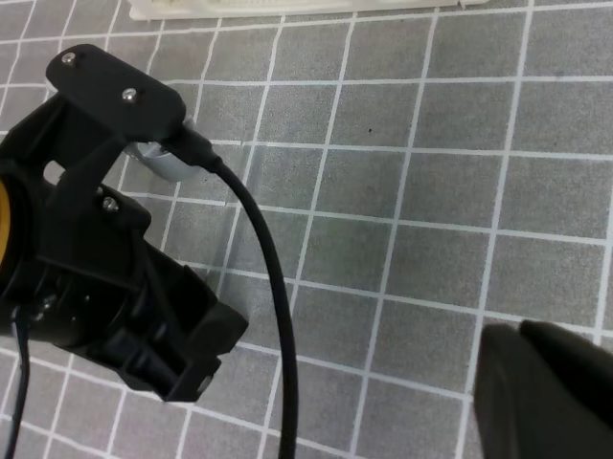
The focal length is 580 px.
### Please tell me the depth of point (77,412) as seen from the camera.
349 millimetres

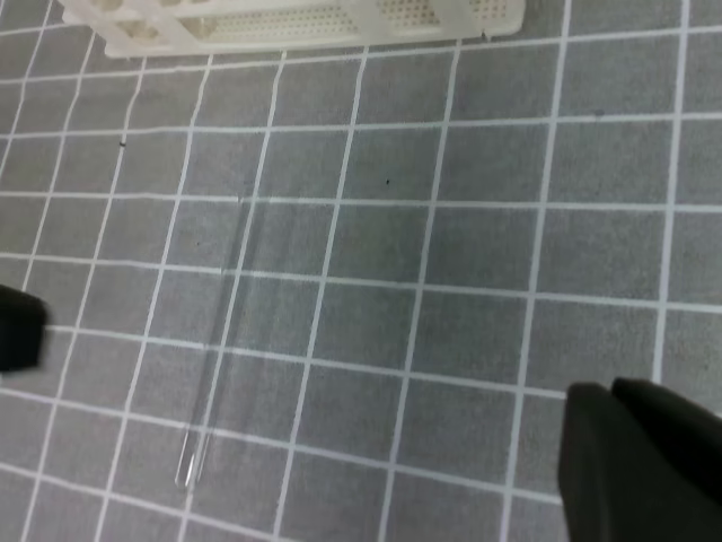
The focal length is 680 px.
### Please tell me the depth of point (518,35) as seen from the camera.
309 millimetres

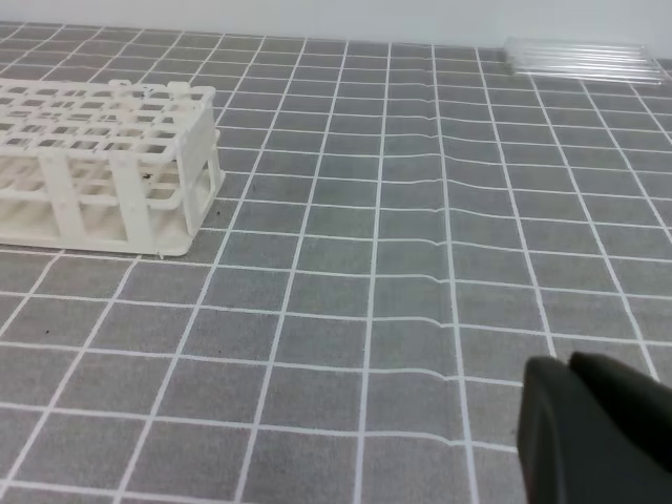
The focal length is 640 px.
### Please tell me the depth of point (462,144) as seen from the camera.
513 millimetres

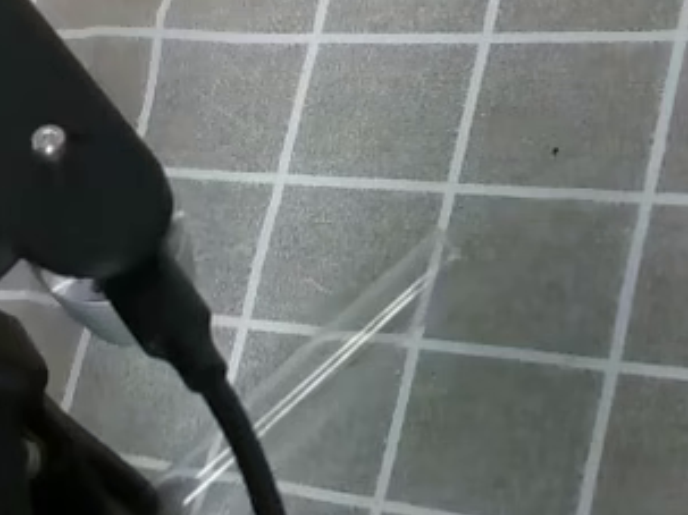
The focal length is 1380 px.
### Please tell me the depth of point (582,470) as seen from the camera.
290 millimetres

